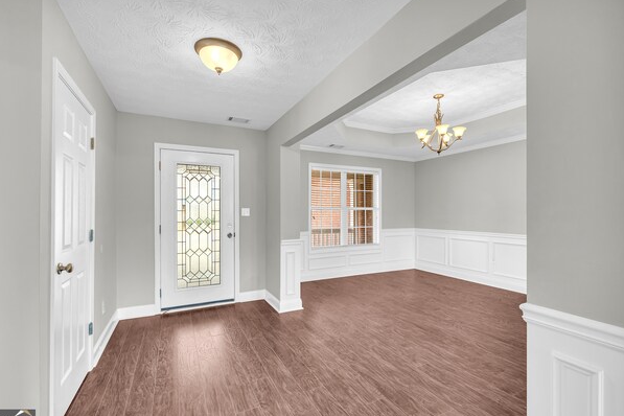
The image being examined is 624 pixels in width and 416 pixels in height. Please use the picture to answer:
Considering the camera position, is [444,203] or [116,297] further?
[444,203]

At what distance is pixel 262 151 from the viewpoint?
14.1 ft

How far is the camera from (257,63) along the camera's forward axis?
2.38 metres

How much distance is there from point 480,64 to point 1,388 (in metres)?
3.83

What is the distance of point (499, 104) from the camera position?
4.05 m

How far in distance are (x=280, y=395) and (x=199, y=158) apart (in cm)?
304

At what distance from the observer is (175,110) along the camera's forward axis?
11.2 feet

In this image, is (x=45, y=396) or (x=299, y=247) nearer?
(x=45, y=396)

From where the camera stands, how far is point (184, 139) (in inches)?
148

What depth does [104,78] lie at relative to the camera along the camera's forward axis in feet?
8.53

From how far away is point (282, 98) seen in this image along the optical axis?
3115 millimetres

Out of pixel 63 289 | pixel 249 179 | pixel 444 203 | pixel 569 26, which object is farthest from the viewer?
pixel 444 203

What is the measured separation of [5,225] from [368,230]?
5597 mm

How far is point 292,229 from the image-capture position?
3893 millimetres

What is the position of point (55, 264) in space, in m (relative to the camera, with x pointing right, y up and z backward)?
(-1.57, -0.35, -1.65)

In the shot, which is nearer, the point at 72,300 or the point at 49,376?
the point at 49,376

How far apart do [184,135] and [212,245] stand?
1.56m

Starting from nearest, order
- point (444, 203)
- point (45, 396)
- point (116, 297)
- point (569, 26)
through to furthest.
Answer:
point (569, 26) < point (45, 396) < point (116, 297) < point (444, 203)

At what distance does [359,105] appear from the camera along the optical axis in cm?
246

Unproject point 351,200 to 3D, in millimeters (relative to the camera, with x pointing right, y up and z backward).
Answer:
(842, 170, -6009)

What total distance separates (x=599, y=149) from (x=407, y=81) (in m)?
1.44

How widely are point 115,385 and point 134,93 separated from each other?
276 centimetres

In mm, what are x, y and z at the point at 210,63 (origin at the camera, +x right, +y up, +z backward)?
(-785, 1117, -2123)
